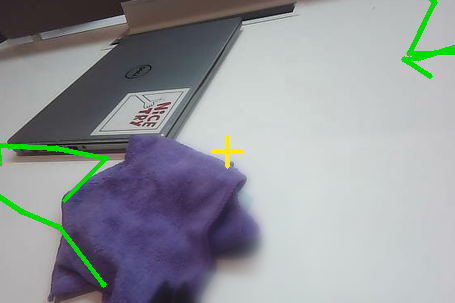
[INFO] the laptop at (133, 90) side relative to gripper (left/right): left
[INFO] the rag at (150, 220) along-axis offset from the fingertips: 15cm
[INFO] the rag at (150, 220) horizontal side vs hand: left
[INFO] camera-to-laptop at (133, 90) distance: 49cm
